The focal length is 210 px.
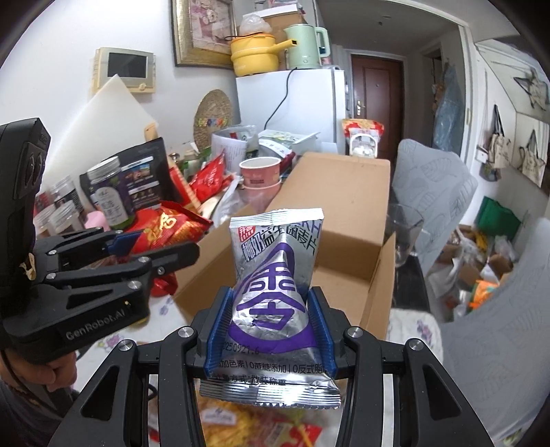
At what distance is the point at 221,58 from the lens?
71.6 cm

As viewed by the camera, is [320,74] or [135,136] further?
[320,74]

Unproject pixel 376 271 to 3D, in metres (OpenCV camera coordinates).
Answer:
(0.177, 0.061, 0.320)

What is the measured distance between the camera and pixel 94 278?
3.12 inches

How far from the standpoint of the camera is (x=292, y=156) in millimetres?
497

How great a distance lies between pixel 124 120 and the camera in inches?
16.65

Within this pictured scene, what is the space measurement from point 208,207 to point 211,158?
0.222m

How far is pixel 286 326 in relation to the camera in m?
0.082

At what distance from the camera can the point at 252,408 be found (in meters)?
0.189

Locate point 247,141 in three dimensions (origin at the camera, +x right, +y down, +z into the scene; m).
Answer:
(-0.061, -0.248, 0.525)

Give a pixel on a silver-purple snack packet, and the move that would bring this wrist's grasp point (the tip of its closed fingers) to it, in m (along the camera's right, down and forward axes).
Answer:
(278, 275), offset (0.003, -0.017, -0.028)

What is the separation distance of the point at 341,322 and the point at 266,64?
1.037 m

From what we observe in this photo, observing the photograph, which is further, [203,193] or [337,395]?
[203,193]

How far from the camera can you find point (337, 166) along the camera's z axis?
1.512ft

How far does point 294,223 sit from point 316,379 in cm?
8.0

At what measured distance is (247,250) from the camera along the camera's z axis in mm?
126

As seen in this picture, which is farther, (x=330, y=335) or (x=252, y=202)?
(x=252, y=202)
